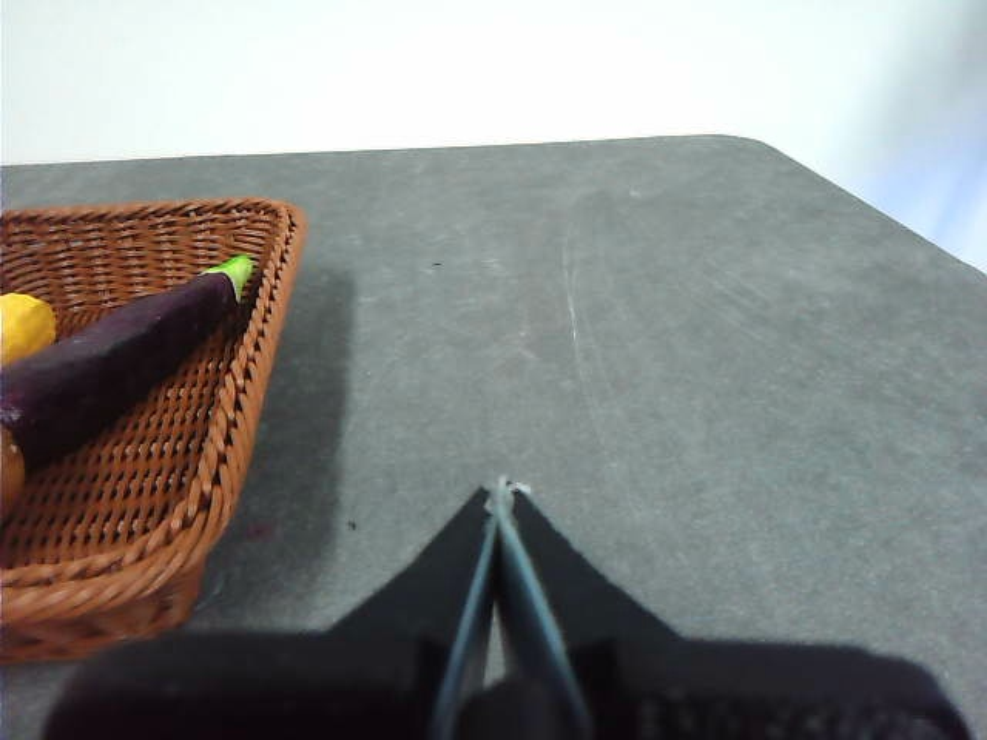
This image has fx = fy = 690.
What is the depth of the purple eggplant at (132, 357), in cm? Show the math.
Real size: about 3.9 cm
Opposite edges: (110, 313), (149, 390)
Size in the image = sqrt((149 - 110)^2 + (390 - 313)^2) = 86 px
Depth = focal length * real size / size in the image = 690 * 3.9 / 86 = 31.3 cm
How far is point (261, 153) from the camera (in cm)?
68.6
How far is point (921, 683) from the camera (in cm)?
5.5
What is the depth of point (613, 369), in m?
0.38
